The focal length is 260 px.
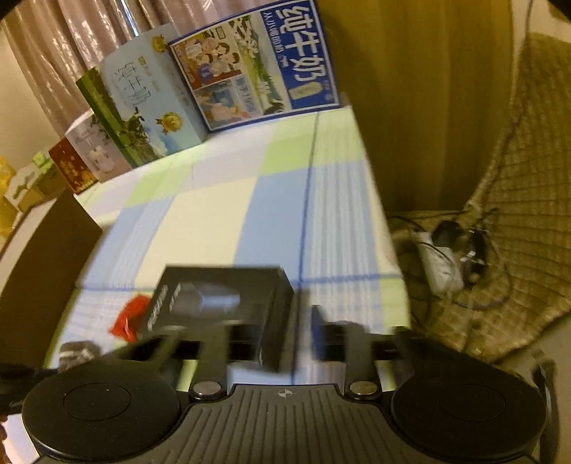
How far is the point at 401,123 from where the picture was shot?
0.546 meters

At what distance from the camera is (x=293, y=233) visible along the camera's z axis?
0.286m

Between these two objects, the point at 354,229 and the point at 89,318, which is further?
the point at 89,318

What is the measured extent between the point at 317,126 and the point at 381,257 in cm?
27.6

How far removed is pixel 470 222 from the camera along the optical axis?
51.6cm

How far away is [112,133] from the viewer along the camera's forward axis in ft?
1.524

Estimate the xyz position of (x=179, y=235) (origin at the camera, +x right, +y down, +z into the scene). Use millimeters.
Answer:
(-141, -16, 342)

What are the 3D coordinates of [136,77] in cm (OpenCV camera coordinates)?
(-27.6, -31.6, 37.0)

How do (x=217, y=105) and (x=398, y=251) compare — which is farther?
(x=398, y=251)

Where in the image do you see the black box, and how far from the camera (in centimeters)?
(218, 303), 20.5 centimeters

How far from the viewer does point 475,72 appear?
0.402 metres

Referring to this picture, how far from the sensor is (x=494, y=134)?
1.676ft

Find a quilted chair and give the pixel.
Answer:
[528, 200]

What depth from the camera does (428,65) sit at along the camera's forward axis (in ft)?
1.382

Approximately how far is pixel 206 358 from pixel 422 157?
719mm

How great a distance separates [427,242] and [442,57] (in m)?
0.425

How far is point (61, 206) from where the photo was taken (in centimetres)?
33.0

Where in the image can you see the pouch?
(77,352)

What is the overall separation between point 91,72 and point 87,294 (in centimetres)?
42.4

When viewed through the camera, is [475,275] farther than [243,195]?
Yes

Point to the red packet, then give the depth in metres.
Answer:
(130, 318), 0.242 metres
